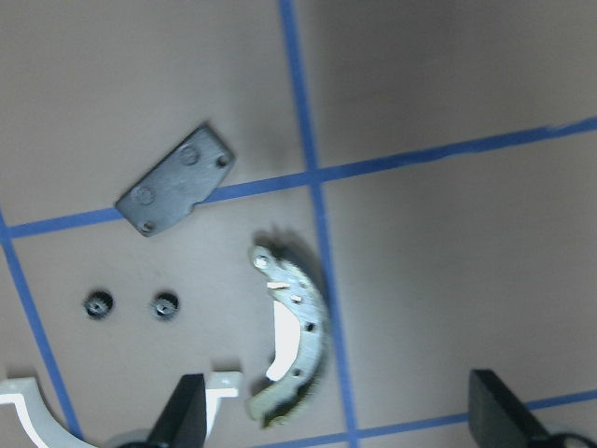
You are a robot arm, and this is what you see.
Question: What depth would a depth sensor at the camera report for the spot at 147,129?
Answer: 0.341 metres

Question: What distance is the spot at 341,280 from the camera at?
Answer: 0.373 metres

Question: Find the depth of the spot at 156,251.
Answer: 0.367 metres

